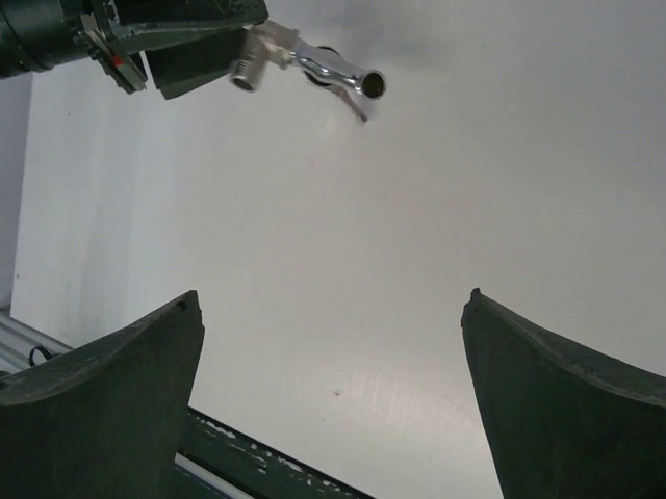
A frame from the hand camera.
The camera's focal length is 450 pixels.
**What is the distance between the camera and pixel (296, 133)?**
About 39.3 centimeters.

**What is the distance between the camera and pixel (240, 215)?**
About 42.6 centimeters.

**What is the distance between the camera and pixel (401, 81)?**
About 33.9 centimeters.

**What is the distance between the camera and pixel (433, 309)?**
About 32.2 centimeters.

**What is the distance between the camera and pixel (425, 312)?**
About 32.5 centimeters.

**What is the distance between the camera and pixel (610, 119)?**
About 26.4 centimeters.

